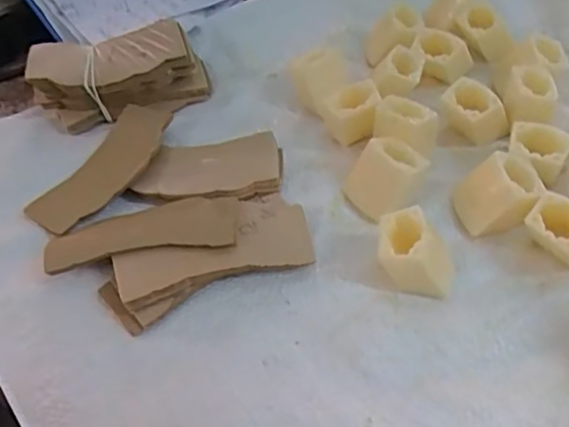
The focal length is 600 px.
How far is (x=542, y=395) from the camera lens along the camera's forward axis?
0.293 m

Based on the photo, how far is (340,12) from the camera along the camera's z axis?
52.8 cm

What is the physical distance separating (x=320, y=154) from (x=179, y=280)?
0.141 m

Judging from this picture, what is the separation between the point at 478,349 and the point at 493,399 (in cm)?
2.7

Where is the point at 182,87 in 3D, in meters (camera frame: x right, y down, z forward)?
(-0.077, -0.095, 0.448)

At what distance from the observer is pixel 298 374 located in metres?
0.307

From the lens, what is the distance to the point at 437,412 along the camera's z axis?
0.951 feet

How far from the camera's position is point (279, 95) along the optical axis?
1.479ft

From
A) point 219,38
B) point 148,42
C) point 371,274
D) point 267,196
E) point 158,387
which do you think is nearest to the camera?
point 158,387

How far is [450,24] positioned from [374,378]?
12.01 inches

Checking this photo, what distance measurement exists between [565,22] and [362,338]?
330 millimetres

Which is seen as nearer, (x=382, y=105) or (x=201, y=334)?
(x=201, y=334)

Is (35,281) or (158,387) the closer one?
(158,387)

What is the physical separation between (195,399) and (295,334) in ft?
0.205

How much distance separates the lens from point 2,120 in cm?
45.0

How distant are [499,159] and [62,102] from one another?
304 mm

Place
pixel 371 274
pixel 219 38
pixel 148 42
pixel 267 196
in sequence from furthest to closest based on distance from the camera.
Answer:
pixel 219 38 → pixel 148 42 → pixel 267 196 → pixel 371 274

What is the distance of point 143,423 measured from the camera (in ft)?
0.962

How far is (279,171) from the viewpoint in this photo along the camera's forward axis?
1.289ft

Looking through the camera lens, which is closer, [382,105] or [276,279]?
[276,279]

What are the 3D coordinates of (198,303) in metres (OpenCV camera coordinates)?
(-0.049, 0.051, 0.339)

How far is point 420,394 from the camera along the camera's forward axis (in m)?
0.298

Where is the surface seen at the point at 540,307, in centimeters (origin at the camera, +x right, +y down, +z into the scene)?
(13.8, 5.1, 32.7)
